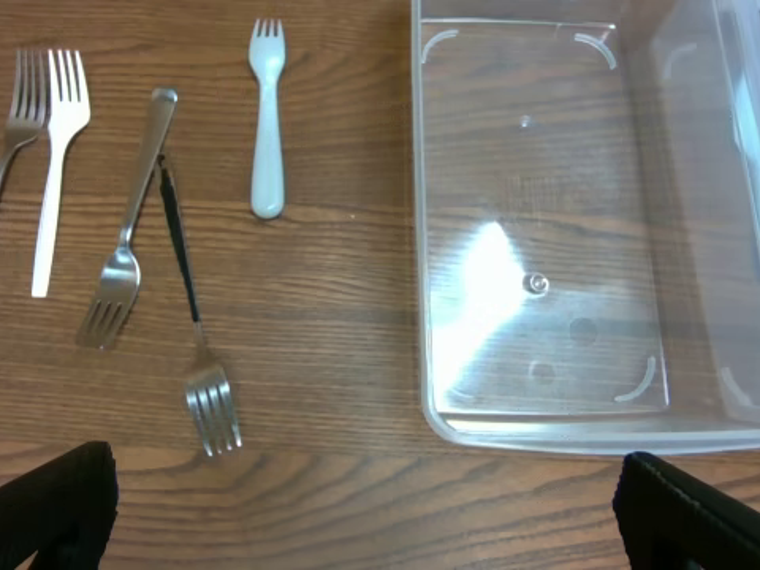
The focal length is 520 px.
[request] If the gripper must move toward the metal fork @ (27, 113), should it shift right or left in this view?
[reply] Left.
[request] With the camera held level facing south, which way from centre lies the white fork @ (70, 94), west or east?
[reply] East.
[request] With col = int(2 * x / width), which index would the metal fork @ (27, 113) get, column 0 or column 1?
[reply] Column 0.
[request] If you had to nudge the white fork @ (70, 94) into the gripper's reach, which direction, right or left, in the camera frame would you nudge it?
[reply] Right.
